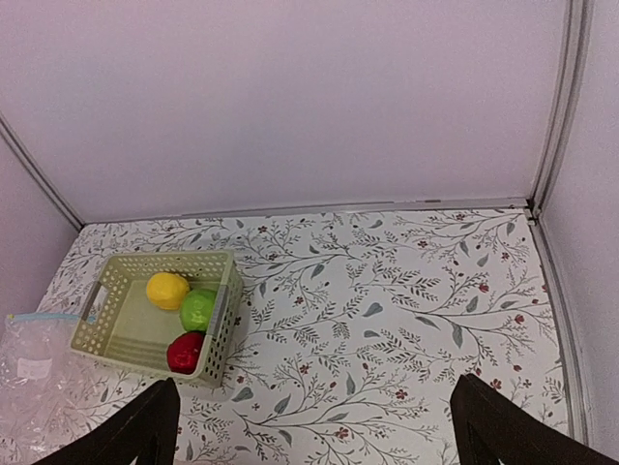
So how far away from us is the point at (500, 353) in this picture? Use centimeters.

37.6 cm

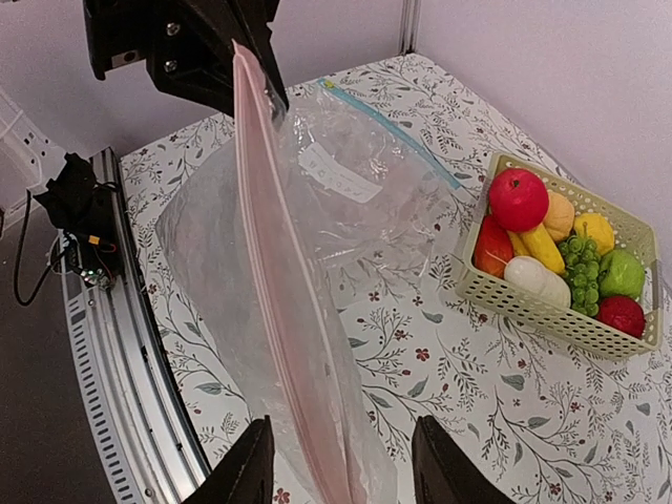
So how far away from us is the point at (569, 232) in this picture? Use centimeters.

42.6 cm

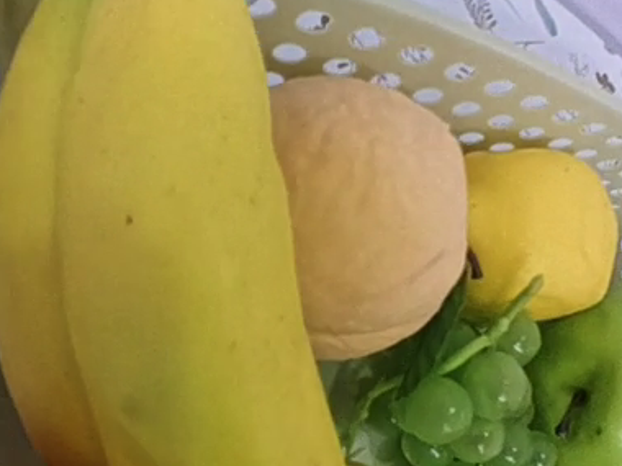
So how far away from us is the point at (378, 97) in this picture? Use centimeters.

12.9 cm

